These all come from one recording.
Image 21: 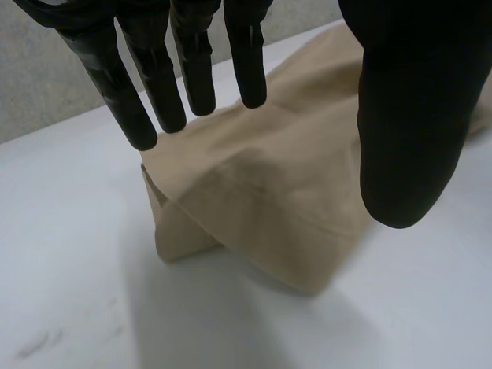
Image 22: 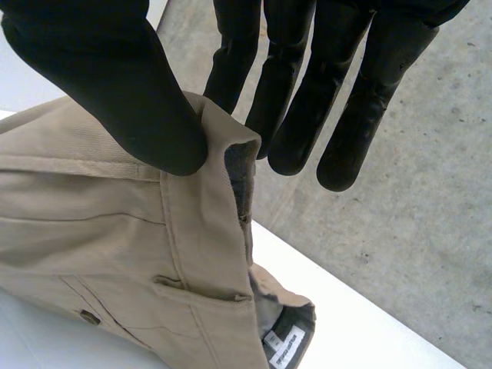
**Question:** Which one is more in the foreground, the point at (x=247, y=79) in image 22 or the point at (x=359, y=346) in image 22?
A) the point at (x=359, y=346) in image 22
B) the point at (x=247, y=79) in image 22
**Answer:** A

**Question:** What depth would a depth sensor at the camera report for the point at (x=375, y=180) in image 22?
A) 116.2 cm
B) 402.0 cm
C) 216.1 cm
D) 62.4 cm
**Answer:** D

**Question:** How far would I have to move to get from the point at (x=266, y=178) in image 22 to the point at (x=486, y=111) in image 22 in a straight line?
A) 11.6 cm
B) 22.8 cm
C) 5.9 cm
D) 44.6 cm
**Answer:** D

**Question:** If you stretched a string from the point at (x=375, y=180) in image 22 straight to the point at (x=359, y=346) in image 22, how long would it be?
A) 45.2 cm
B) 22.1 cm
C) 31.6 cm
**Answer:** C

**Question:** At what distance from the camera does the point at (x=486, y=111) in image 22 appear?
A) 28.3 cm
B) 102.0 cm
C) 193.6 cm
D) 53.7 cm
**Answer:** D

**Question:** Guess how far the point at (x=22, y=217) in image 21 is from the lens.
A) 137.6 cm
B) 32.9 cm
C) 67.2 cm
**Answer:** B

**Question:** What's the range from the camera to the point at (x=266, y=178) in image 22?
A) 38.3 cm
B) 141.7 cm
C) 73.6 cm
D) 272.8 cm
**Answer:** C

